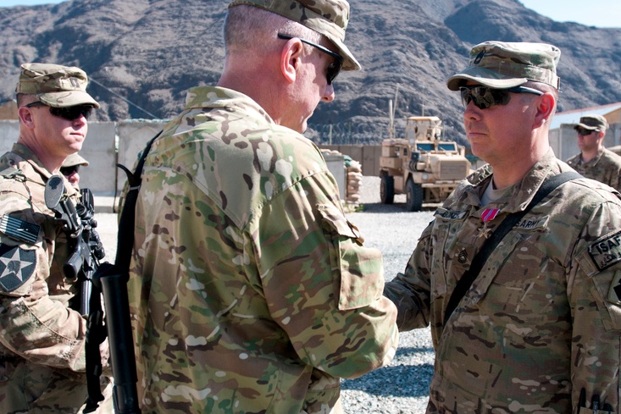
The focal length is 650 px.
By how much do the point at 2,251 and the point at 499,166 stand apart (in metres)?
1.72

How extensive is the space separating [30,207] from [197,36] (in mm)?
72524

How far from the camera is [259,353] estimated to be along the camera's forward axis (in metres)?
1.41

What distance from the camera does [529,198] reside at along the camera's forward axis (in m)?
1.96

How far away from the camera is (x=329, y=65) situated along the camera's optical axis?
1.65 m

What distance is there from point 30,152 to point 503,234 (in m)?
1.94

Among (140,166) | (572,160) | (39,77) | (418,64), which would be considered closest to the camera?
(140,166)

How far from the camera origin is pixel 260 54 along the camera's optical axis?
155cm

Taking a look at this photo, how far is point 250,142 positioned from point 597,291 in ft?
3.42

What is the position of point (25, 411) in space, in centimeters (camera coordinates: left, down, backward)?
(101, 73, -234)

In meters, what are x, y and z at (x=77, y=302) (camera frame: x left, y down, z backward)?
(0.91, 0.38, -2.57)

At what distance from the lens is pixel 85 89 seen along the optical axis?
3.01 m

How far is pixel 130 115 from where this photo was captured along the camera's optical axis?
194 ft

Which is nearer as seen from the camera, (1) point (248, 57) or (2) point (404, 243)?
(1) point (248, 57)

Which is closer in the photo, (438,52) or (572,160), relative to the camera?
(572,160)

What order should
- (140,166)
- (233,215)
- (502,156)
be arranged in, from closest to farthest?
1. (233,215)
2. (140,166)
3. (502,156)

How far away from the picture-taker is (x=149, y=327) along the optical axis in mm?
1500

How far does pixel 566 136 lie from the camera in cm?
2814

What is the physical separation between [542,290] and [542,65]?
2.39 ft

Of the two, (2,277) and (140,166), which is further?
(2,277)

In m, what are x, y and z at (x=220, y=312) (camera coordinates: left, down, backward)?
(0.19, 0.23, -1.39)

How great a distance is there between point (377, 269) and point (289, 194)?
26 cm

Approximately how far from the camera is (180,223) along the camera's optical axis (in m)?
1.40
